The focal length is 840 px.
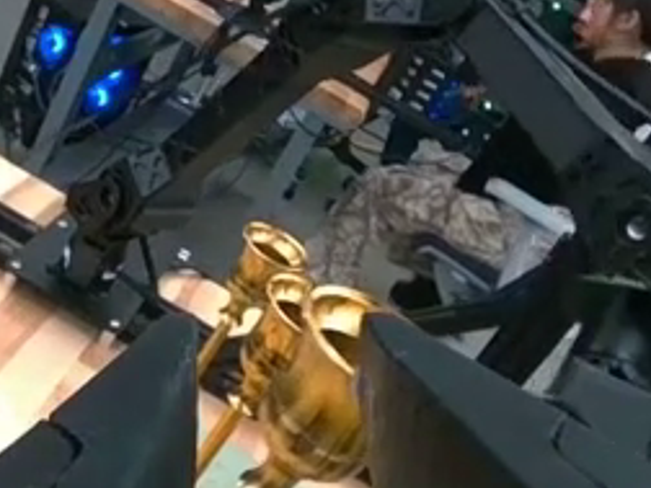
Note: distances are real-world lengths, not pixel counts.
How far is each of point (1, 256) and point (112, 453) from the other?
0.81m

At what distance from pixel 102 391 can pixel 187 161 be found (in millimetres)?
632

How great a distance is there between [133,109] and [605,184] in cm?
261.2

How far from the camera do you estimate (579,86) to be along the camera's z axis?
52.7cm

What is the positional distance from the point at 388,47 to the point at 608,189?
0.18 m

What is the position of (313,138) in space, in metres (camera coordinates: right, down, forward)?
(-0.035, -0.261, 2.065)

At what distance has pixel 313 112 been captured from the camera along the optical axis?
2.01 m

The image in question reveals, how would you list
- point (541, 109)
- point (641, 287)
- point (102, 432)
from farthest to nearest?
point (541, 109)
point (641, 287)
point (102, 432)

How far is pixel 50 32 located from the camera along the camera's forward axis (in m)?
2.78

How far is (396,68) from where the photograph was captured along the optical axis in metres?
2.25

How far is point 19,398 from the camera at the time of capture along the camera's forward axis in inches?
26.79

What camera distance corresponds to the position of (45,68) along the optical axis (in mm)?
2797

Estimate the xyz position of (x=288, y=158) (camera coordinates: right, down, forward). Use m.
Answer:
(-0.105, -0.224, 2.191)

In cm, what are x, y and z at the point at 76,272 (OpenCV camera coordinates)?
(-24.7, 2.8, 80.4)

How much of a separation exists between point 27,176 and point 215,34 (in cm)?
115.1

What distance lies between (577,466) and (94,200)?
0.74m

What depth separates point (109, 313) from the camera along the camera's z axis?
2.657ft

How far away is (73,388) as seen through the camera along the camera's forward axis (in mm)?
730

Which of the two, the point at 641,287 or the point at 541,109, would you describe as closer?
the point at 641,287

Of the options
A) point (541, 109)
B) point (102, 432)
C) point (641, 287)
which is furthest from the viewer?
point (541, 109)

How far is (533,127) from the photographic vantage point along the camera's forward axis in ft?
1.74
